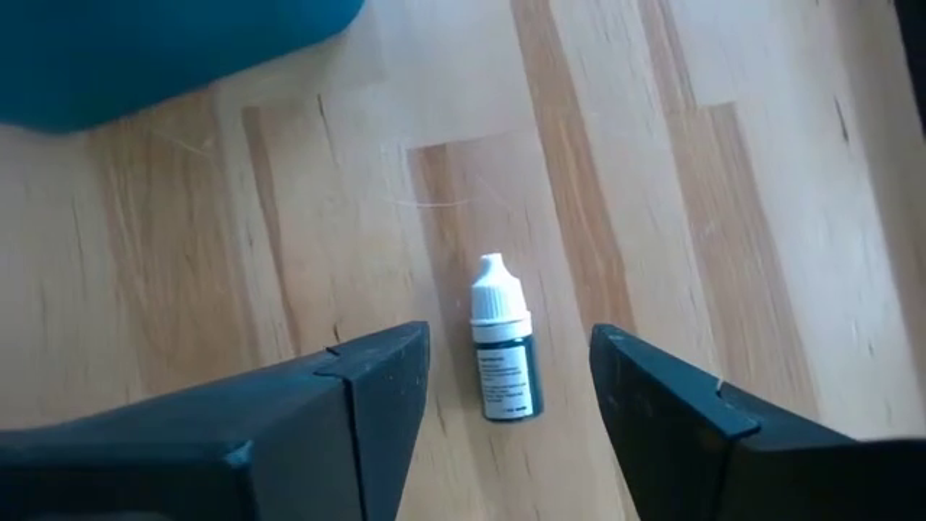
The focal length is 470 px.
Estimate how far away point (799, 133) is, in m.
0.161
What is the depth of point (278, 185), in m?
0.142
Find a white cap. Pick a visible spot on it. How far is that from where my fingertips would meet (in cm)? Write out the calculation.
Where the fingertips would meet: at (516, 339), depth ≈ 10.9 cm
White cap: at (499, 320), depth ≈ 13.4 cm
Ahead = object depth - fingertip depth = 13.4 - 10.9 = 2.5 cm
Right of the fingertips ≈ -0.2 cm
Down from the fingertips ≈ -0.1 cm
Total distance = √(ahead² + right² + down²) = √(2.5² + (-0.2)² + (-0.1)²) = 2.5 cm
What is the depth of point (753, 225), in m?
0.159
